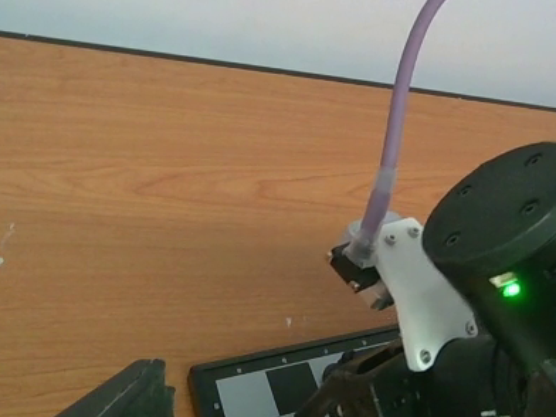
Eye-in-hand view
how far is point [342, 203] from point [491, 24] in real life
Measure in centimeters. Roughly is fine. approximately 37 cm
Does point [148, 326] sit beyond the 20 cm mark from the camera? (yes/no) yes
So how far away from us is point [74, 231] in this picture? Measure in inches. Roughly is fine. approximately 17 in
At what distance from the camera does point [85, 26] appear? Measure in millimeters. approximately 634 mm
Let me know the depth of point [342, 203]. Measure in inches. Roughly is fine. approximately 21 in
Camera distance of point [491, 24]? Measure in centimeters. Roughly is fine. approximately 70 cm
